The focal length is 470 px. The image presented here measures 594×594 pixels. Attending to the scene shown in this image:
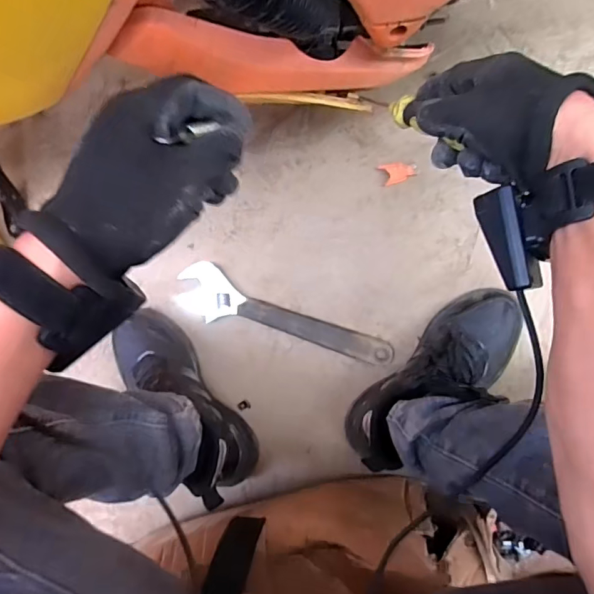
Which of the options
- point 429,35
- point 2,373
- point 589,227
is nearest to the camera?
point 2,373

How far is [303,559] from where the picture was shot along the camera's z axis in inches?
18.96

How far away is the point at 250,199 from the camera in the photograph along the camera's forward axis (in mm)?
633

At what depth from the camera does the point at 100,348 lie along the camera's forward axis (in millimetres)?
664

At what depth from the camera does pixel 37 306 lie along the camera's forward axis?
217 mm

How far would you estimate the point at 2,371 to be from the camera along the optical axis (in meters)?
0.21

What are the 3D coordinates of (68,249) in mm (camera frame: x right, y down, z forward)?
(-106, -22, 218)

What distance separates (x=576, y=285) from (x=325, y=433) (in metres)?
0.44

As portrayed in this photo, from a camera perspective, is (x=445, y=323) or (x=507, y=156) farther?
(x=445, y=323)

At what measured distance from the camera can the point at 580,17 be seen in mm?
577

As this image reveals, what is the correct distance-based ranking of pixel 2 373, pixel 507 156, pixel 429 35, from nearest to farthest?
pixel 2 373
pixel 507 156
pixel 429 35

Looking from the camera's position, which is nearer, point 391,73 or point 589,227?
point 589,227

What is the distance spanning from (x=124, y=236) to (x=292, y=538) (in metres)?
0.39

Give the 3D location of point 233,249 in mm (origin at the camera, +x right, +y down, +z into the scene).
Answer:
(-86, -65, 633)

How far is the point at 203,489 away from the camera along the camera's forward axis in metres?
0.54

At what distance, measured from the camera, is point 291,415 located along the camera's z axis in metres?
0.63

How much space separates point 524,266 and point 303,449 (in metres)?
0.42

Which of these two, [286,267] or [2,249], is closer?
[2,249]

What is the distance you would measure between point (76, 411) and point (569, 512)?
1.254 ft

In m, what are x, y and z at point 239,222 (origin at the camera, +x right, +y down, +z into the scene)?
(-0.078, -0.101, 0.635)

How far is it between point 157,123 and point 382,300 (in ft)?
1.40

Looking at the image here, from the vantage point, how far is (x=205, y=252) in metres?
0.64

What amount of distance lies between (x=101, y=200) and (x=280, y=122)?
437 mm
